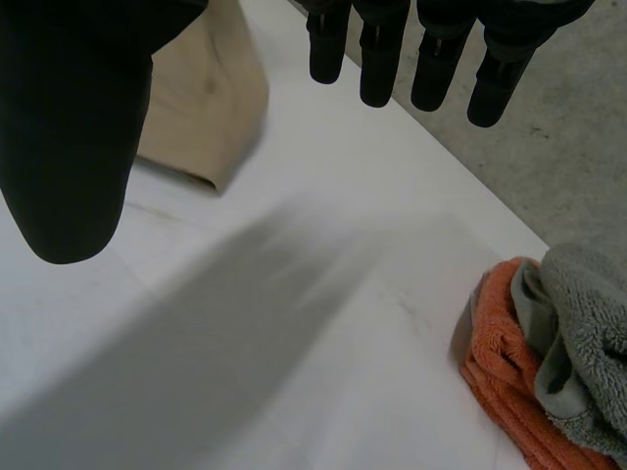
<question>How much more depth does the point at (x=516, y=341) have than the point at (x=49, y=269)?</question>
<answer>Roughly 9.6 cm farther from the camera.</answer>
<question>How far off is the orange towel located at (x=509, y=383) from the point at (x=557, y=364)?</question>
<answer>Somewhere around 3.9 cm.</answer>
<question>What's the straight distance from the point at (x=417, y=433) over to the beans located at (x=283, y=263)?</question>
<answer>This photo doesn't show any beans.</answer>
